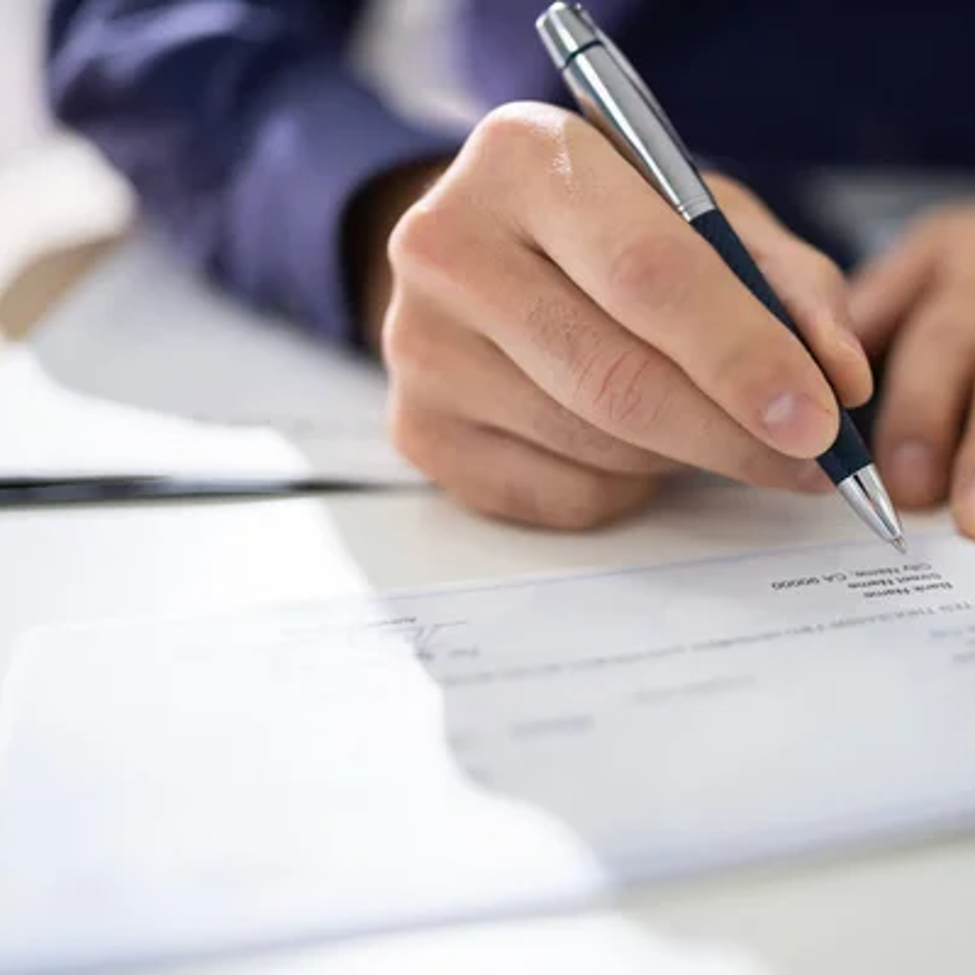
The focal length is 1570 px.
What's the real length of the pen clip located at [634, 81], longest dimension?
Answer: 1.5in.
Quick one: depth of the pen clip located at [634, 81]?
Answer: 12.8in.
